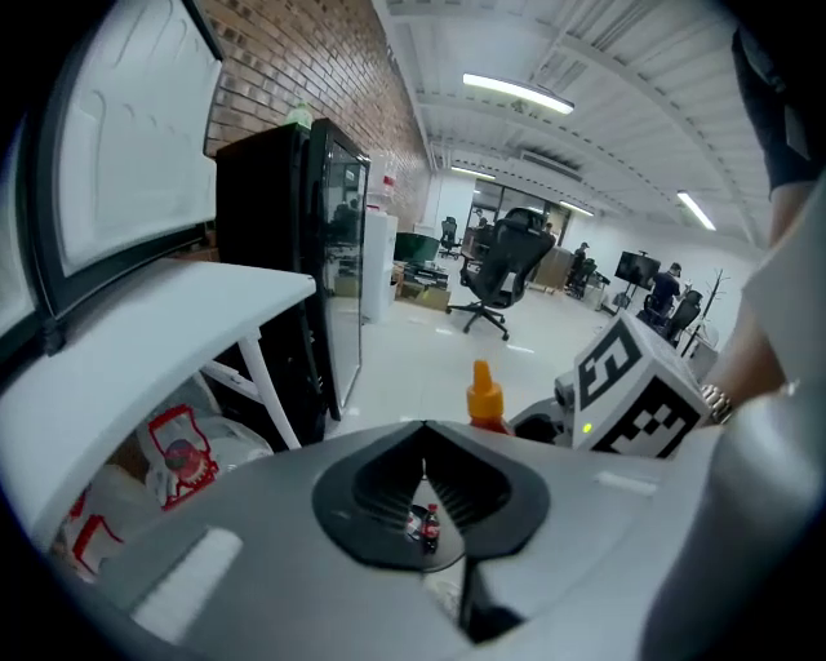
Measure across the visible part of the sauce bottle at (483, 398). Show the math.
Actual size ~ 2.9 cm
Opposite edges: (467, 402), (503, 395)
Size in pixels = sqrt((503 - 467)**2 + (402 - 395)**2) = 37 px
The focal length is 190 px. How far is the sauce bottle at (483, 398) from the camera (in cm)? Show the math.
Distance = focal length * actual size / size in pixels = 190 * 2.9 / 37 = 14.9 cm
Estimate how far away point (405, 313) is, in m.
1.816
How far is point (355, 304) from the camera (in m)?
0.809
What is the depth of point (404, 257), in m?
2.559
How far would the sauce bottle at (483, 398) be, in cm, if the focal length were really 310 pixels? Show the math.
Distance = focal length * actual size / size in pixels = 310 * 2.9 / 37 = 24.3 cm
